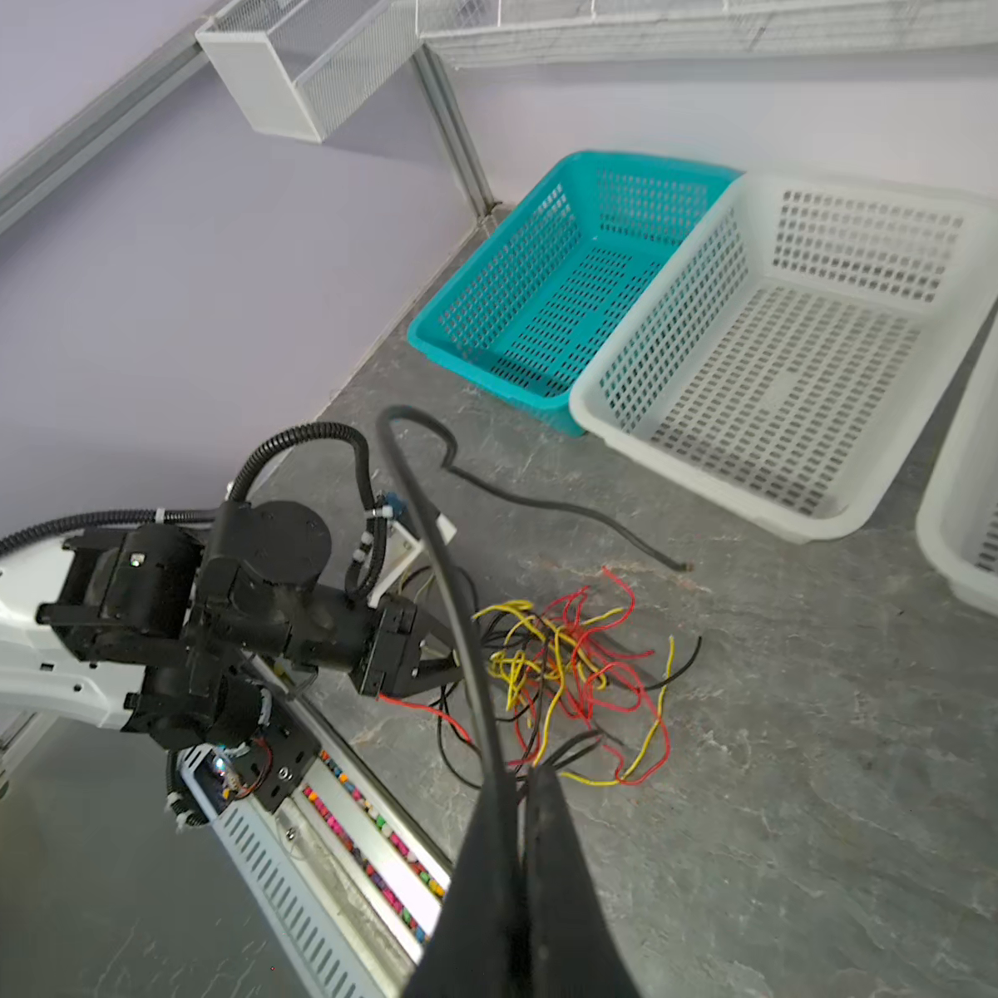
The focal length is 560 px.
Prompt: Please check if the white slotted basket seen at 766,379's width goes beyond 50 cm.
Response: No.

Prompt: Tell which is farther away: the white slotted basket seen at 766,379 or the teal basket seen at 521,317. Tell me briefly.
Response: the teal basket

